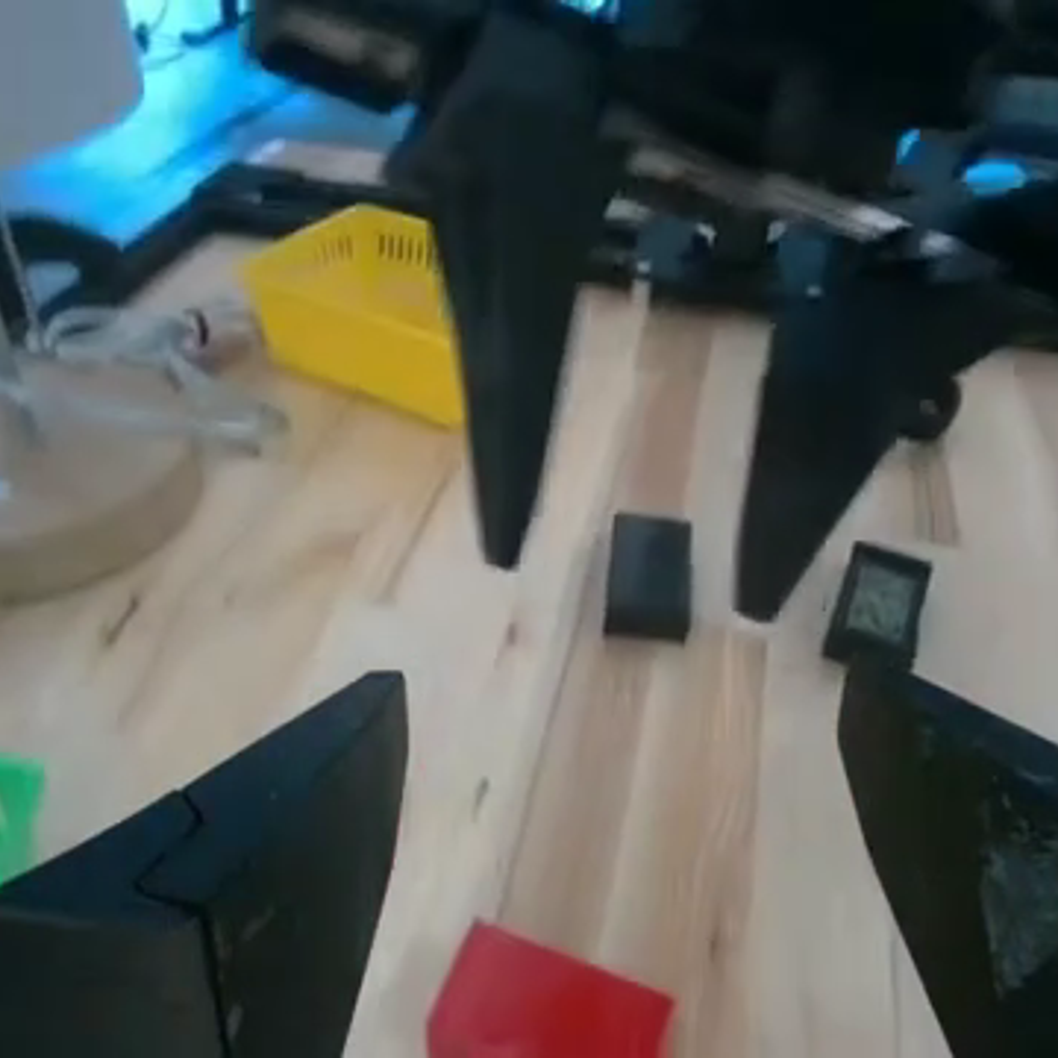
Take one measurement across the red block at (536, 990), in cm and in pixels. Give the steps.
Actual span ~ 5.7 cm
Edge pixels: (442, 990), (648, 990)
Apparent span = 648 - 442 = 206 px
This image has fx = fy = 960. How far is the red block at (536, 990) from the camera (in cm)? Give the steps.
Depth = focal length * actual span / apparent span = 960 * 5.7 / 206 = 26.6 cm
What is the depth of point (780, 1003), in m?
0.28
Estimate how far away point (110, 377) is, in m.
0.46
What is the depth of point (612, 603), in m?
0.39
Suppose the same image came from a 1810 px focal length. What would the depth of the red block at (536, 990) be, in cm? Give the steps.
Depth = focal length * actual span / apparent span = 1810 * 5.7 / 206 = 50.1 cm
